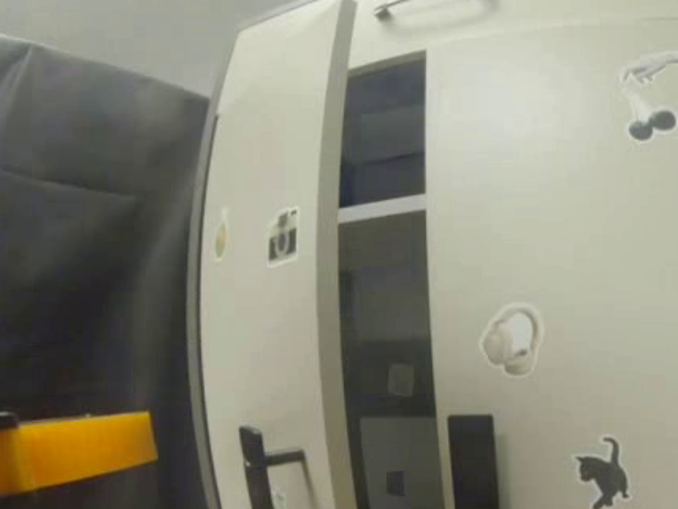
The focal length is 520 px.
Q: What's the z-distance of pixel [672, 178] from the camera?
A: About 10.1 inches.
Q: Which has the lower depth value, the shoe cabinet @ [514, 362] or pixel [311, 5]?
A: The shoe cabinet @ [514, 362].
Q: Distance from camera to pixel [653, 268]: does it exceed 7 inches? Write 1 for yes and 0 for no.
A: 1
